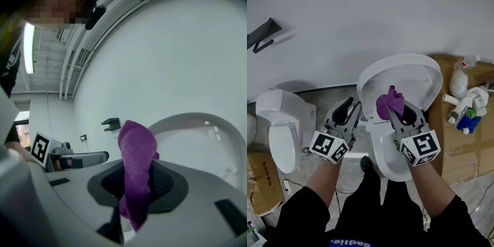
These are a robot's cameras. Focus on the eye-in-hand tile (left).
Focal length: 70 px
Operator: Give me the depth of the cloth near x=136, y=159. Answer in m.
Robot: 0.081 m from the camera.
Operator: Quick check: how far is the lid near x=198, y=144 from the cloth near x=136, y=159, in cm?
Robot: It comes to 15.8 cm.
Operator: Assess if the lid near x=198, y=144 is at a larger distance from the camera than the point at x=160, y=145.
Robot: No
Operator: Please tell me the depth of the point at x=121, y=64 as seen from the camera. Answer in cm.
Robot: Somewhere near 58.8 cm.
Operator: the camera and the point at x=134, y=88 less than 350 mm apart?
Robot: No
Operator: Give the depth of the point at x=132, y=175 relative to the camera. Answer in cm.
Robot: That's 7.6 cm.
